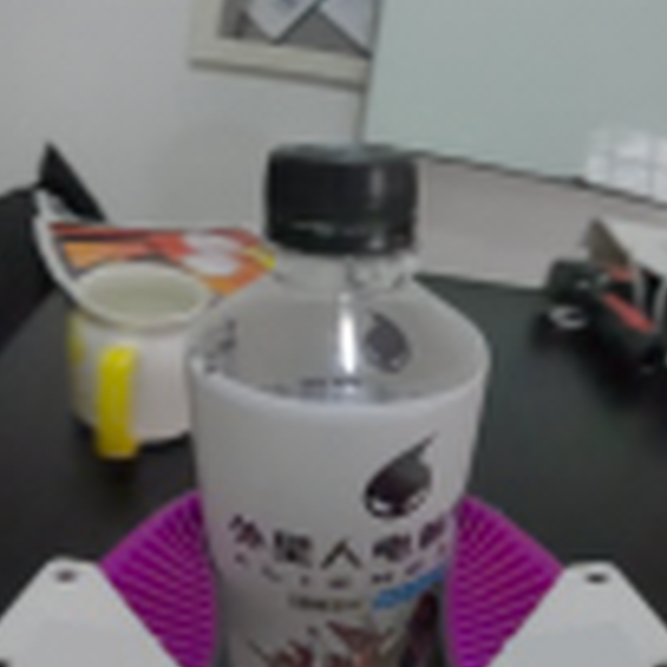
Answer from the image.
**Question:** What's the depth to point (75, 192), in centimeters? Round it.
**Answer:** 76

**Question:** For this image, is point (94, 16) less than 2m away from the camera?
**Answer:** Yes

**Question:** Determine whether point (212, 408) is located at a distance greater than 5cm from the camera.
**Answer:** Yes

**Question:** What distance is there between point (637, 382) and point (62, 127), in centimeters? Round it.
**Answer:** 136

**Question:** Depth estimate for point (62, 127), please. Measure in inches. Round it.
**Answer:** 50

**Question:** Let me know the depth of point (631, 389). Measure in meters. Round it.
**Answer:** 0.52

